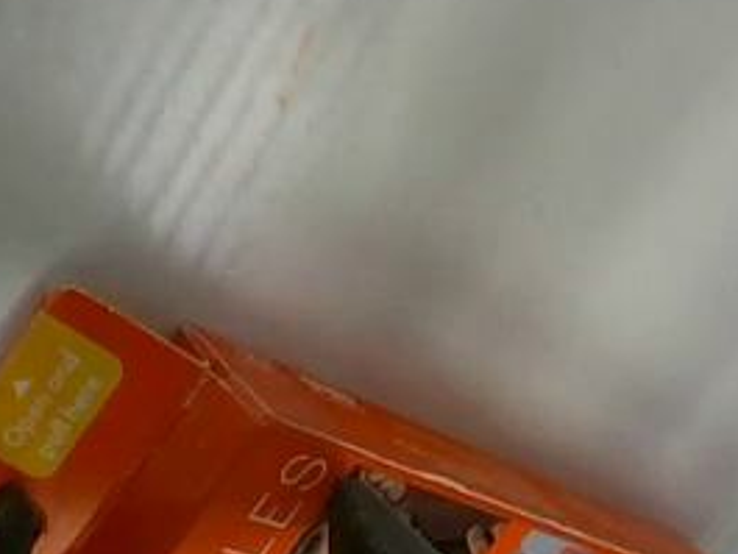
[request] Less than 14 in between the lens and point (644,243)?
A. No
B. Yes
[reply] B.
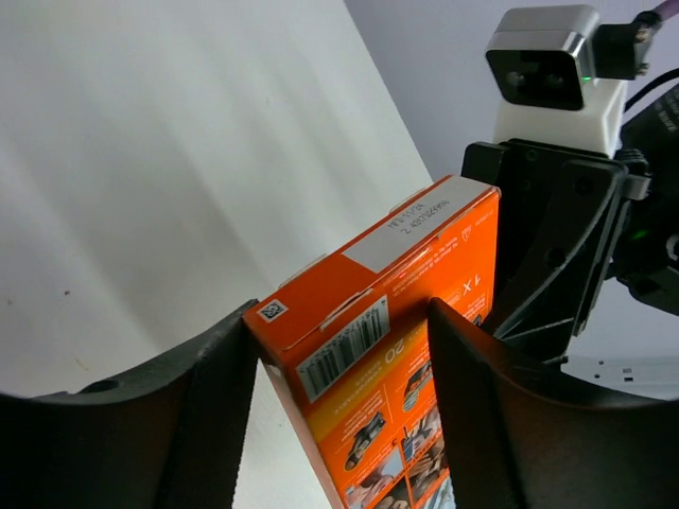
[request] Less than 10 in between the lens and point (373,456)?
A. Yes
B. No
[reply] A.
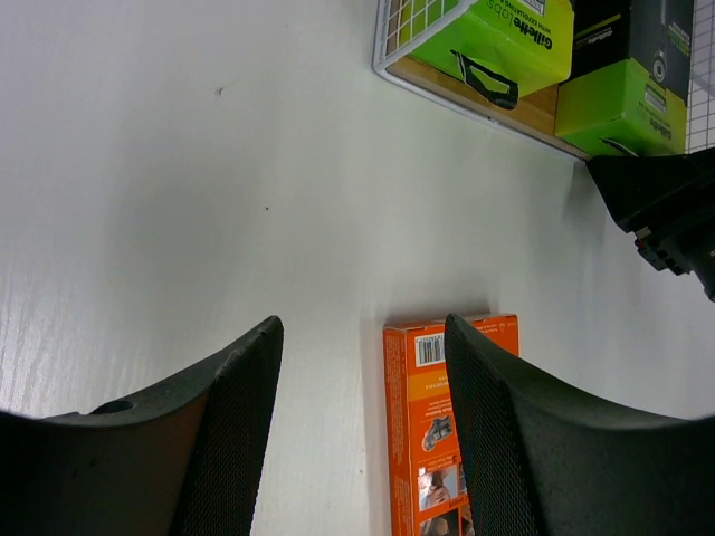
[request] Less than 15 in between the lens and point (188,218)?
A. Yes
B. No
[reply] A.
